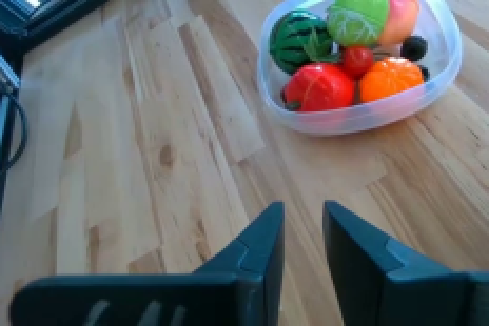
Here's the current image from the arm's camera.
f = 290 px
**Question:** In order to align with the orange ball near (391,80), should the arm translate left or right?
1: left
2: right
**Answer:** 2

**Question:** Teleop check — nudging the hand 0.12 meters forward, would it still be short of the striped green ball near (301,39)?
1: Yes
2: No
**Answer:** 1

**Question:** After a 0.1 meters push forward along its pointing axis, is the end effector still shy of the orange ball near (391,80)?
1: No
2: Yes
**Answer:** 2

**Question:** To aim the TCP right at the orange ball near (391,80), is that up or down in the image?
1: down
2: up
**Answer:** 2

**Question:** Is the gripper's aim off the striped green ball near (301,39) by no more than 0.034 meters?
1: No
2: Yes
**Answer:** 1

